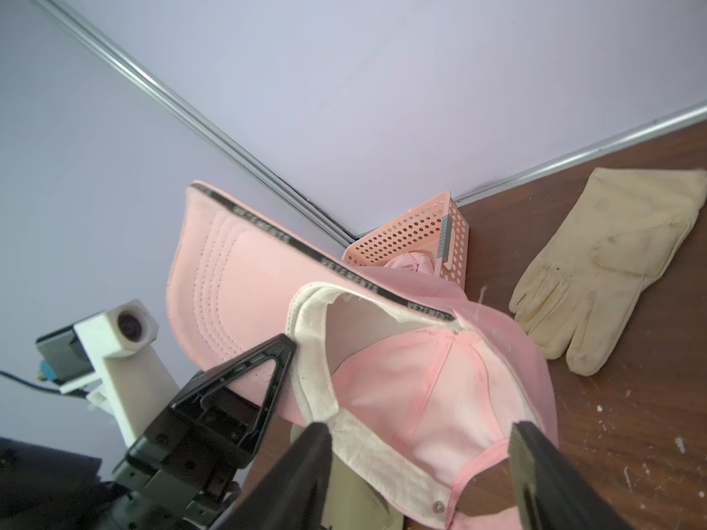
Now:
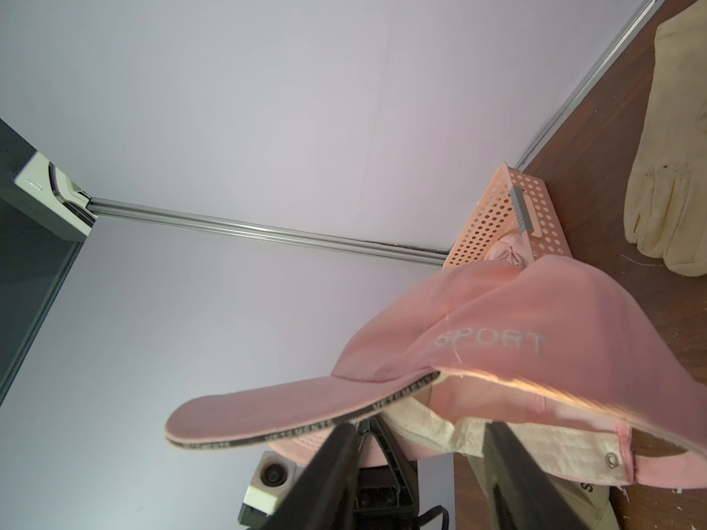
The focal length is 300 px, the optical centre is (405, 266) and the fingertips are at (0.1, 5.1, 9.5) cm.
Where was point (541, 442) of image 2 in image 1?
[392, 467]
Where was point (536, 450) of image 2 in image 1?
[385, 471]
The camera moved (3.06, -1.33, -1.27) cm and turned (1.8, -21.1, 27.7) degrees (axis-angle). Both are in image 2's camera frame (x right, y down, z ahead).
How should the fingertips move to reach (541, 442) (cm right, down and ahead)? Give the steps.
In image 1: (392, 467)
Lens distortion: small, but non-square pixels can throw off triangulation
Depth: about 21.9 cm
Right of the camera: about 10.0 cm
Down from the camera: about 12.0 cm
From the fingertips = (right, down, depth) - fingertips = (10.0, 12.0, 21.9) - (0.1, 5.1, 9.5) = (9.9, 6.9, 12.4) cm
Between the fingers? no
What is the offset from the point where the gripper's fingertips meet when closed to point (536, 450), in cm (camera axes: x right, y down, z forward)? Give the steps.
In image 1: (385, 471)
Lens distortion: small, but non-square pixels can throw off triangulation
Depth: about 21.9 cm
Right of the camera: about 9.6 cm
Down from the camera: about 12.6 cm
From the fingertips = (right, down, depth) - fingertips = (9.6, 12.6, 21.9) - (0.1, 5.1, 9.5) = (9.5, 7.5, 12.4) cm
Between the fingers? no
